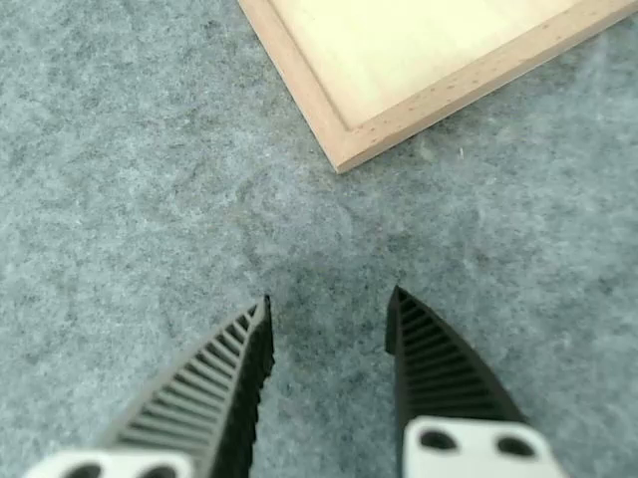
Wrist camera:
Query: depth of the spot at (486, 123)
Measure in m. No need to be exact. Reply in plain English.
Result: Approximately 0.14 metres.
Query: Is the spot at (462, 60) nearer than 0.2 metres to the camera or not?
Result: yes
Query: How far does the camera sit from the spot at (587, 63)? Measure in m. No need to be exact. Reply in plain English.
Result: Maybe 0.14 metres.
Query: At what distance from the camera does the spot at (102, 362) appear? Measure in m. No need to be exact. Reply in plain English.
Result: The depth is 0.14 metres.
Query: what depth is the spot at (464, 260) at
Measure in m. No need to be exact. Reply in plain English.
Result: About 0.13 metres.
